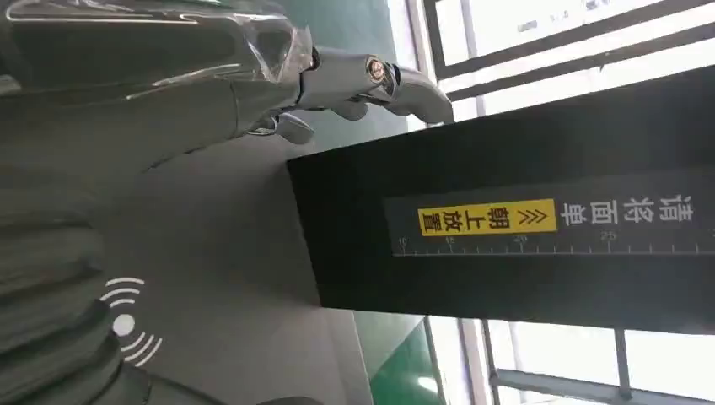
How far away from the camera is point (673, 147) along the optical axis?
15.2 centimetres

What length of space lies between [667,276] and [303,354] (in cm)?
21.3

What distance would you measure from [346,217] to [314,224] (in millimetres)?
30

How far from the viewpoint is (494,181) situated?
0.19m

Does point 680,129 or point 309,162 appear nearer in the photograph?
point 680,129

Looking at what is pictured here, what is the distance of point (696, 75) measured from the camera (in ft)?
0.47

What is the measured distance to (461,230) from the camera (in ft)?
0.68

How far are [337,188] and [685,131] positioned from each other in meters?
0.18

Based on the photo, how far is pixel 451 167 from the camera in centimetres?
20.2

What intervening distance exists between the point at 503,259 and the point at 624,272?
0.179ft

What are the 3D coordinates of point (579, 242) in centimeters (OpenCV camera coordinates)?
(10.7, 1.9, 17.7)

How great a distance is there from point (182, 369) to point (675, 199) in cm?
24.3

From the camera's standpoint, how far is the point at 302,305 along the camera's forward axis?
0.844 ft

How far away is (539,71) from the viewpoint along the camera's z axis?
100.4cm

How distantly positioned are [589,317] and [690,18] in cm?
102.2

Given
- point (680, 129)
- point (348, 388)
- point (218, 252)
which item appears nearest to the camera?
point (680, 129)

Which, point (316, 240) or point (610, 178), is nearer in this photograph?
point (610, 178)

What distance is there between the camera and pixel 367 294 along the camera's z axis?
0.816 feet

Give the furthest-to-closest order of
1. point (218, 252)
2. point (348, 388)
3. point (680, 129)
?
point (348, 388) > point (218, 252) > point (680, 129)

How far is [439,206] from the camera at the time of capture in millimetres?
210

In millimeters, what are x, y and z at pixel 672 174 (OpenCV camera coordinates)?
(133, -13, 154)

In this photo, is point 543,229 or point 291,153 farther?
point 291,153

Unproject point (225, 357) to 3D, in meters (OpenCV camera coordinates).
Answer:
(-0.077, 0.085, 0.200)
